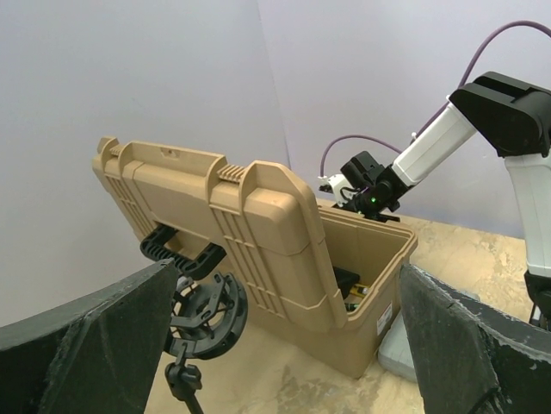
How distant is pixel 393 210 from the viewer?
0.684 meters

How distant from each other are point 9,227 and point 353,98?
76.7cm

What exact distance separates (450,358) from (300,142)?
106.6 cm

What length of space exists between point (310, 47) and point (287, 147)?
0.320 meters

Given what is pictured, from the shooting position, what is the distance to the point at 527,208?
0.479m

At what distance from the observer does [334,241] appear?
2.492ft

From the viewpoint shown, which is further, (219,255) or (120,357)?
(219,255)

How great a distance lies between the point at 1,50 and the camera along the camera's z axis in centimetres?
60.5

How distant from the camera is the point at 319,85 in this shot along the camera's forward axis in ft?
3.229

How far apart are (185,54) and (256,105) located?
253mm

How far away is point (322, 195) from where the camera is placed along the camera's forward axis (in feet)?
3.746

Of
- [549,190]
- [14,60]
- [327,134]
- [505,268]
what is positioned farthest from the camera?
[327,134]

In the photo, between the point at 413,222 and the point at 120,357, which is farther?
the point at 413,222

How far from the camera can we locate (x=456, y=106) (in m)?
0.486

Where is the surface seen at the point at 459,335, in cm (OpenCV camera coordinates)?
(4.5, 3.2, 8.7)

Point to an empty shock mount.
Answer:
(204,312)

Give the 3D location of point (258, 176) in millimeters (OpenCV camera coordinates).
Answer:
(-17, -32, 389)

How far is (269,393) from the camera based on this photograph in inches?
24.45
